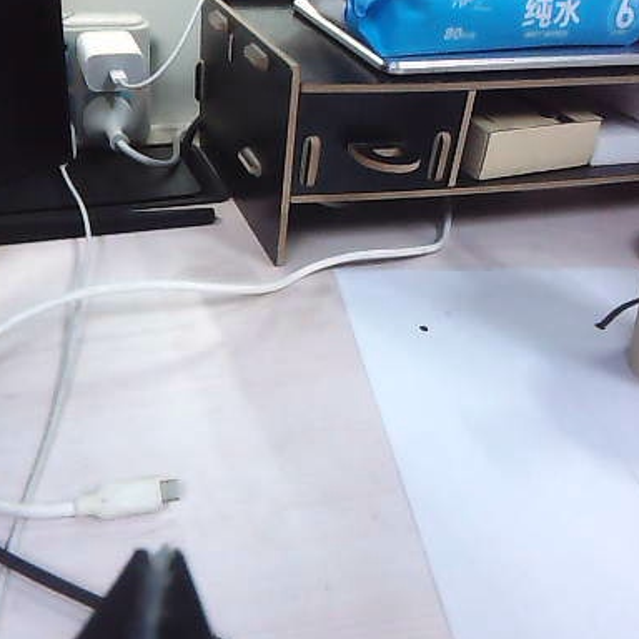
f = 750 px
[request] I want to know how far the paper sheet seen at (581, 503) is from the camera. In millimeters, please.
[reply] 304
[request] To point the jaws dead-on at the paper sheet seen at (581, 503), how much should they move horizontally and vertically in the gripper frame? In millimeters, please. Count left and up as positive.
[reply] -146, -149
